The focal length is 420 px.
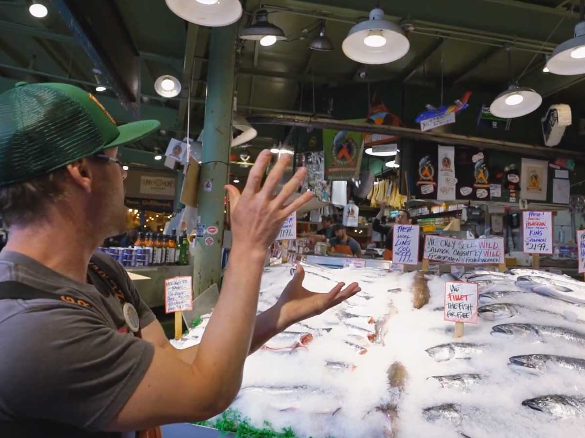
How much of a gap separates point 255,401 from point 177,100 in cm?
848

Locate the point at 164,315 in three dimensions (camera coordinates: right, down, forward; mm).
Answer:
(-1719, 1297, 5722)

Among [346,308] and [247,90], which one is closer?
[346,308]

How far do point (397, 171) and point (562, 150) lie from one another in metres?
3.13

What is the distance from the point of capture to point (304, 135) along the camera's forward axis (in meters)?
9.19

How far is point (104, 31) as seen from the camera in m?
4.19

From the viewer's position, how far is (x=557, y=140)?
24.9 feet

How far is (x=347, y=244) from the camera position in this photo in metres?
7.49

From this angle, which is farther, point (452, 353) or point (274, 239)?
point (452, 353)

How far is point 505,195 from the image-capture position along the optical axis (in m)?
8.13

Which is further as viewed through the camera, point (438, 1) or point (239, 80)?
point (239, 80)

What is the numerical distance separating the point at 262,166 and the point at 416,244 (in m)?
2.76

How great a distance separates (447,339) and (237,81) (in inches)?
256

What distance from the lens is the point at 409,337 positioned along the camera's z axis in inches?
102

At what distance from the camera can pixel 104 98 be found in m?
8.83

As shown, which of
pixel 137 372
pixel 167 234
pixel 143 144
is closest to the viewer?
pixel 137 372

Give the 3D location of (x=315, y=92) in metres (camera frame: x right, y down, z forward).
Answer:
(0.48, -2.65, 8.73)

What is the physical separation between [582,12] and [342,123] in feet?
12.0

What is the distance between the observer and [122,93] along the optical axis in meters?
5.16

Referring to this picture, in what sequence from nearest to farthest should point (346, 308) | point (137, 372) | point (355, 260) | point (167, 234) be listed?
point (137, 372), point (346, 308), point (355, 260), point (167, 234)

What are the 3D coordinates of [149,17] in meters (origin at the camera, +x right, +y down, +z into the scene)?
(-1.99, -2.83, 5.96)

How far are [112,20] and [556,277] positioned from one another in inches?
196

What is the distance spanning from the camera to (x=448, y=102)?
8129 mm
